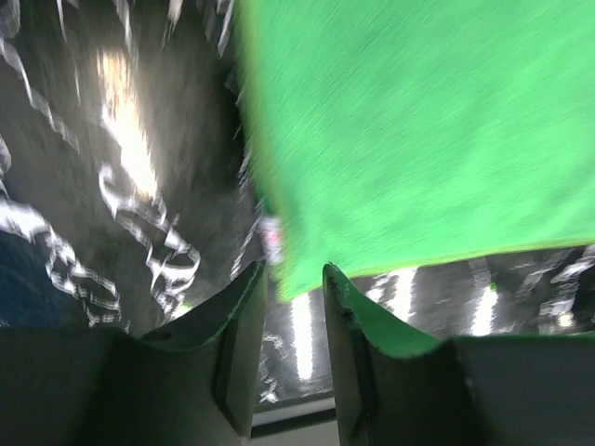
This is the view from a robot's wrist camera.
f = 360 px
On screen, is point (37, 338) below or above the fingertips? In the frame, point (37, 338) is below the fingertips.
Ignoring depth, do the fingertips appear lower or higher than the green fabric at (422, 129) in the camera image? In the camera image, the fingertips appear lower than the green fabric at (422, 129).
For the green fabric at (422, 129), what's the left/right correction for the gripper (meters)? I'd say 0.065 meters right.
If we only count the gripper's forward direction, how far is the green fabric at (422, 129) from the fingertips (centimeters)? About 7.6 centimeters, forward only.
